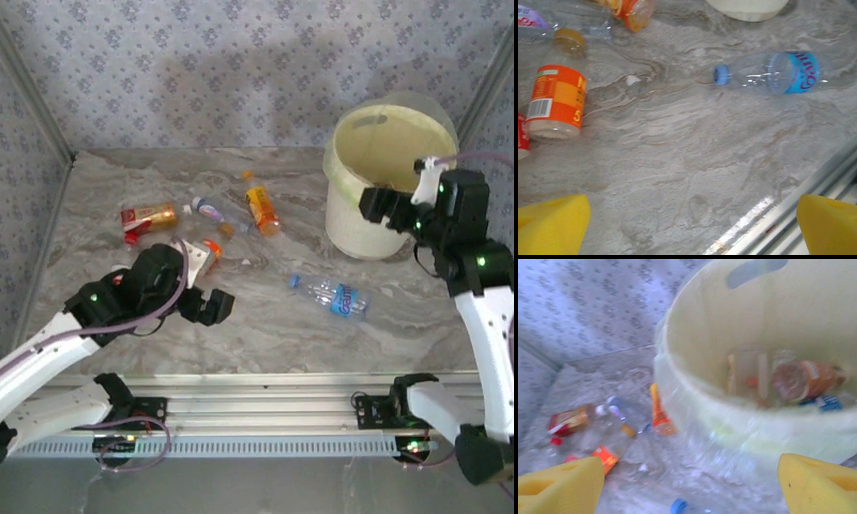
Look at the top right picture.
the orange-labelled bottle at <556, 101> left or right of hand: left
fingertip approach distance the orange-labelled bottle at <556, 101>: 16.0 cm
